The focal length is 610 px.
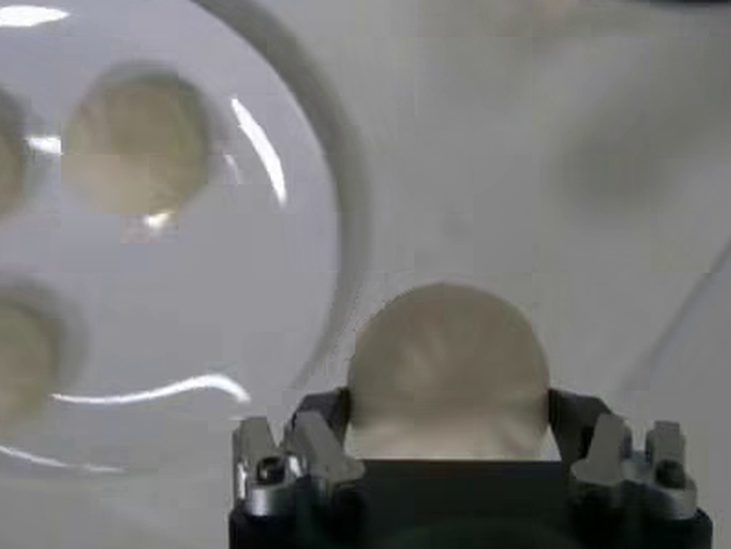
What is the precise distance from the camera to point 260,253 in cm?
41.9

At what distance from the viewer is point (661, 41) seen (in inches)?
17.18

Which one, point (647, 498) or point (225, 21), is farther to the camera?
point (225, 21)

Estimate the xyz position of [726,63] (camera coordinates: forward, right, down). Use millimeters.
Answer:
(448, 282, -165)

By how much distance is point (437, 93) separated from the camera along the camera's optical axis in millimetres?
418

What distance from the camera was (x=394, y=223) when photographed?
432mm

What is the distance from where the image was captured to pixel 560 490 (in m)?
0.152

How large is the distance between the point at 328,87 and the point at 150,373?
0.228m

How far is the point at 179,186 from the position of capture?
40.5cm

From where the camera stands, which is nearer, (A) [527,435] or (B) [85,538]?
(A) [527,435]

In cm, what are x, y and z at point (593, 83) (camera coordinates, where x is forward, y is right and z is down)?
(43.7, 17.0, -14.2)

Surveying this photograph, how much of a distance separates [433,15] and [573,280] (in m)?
0.226

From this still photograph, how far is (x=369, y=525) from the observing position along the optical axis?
140mm

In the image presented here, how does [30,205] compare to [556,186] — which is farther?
[556,186]

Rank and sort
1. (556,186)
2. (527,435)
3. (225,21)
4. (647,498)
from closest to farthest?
(647,498)
(527,435)
(225,21)
(556,186)

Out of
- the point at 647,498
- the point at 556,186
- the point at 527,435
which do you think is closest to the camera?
the point at 647,498

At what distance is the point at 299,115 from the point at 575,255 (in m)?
0.236

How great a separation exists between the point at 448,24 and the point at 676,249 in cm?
26.0

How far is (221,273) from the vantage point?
420mm

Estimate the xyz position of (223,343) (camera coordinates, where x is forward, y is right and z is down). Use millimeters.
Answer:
(430, -96, 47)

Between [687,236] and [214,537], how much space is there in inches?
17.55

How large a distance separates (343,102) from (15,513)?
0.368 meters

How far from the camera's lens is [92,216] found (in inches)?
15.92
